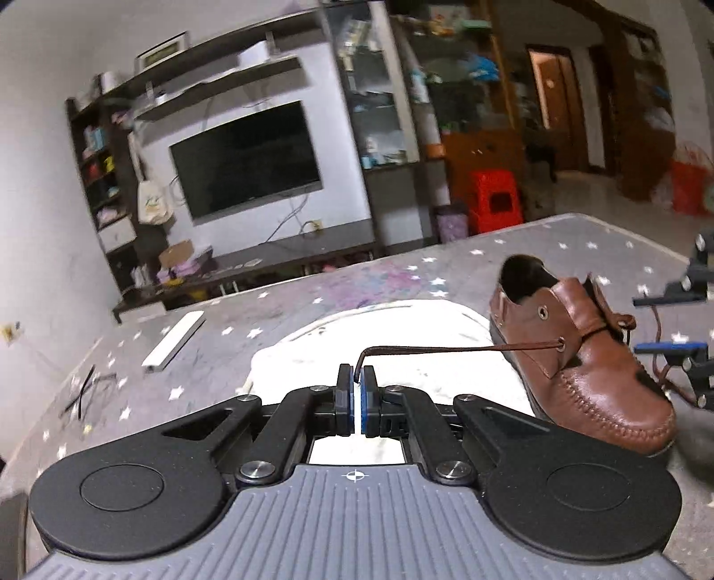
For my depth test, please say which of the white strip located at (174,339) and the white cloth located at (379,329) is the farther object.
The white strip.

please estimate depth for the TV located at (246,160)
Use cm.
214.6 cm from the camera.

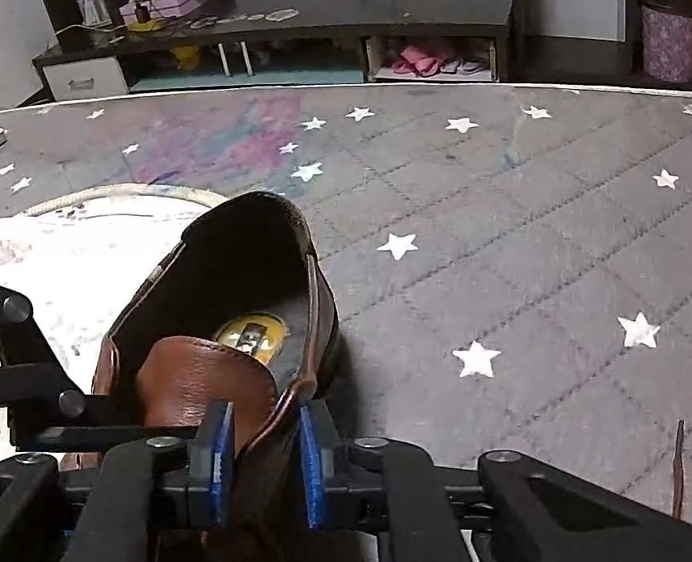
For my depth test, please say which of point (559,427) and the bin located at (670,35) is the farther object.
The bin located at (670,35).

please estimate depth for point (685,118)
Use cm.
43.0 cm from the camera.

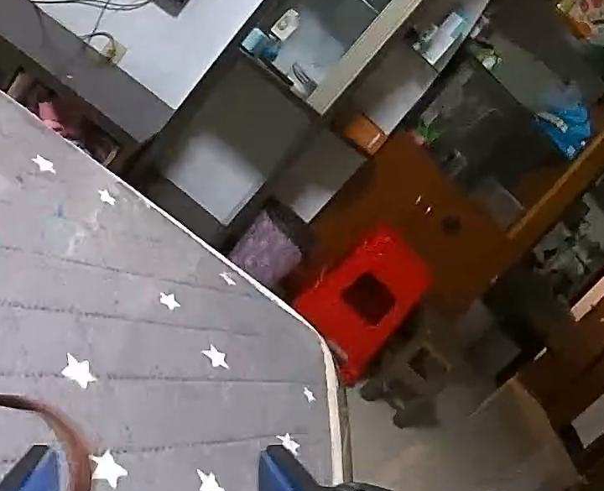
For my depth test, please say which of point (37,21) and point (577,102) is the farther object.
Point (577,102).

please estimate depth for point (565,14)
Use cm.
226.9 cm from the camera.

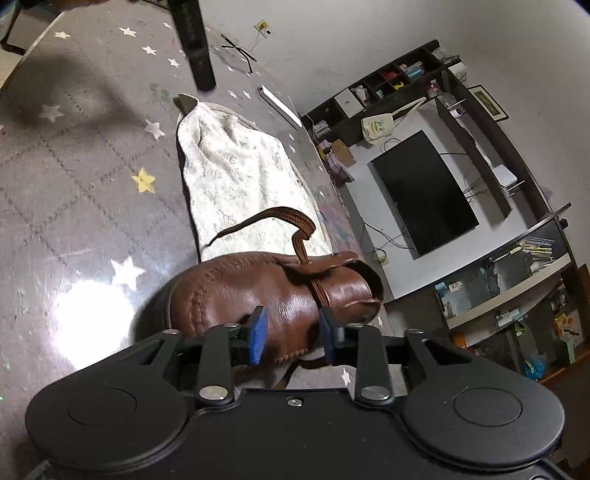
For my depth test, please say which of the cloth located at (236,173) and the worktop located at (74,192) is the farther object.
The cloth.

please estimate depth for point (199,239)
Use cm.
22.3 cm from the camera.

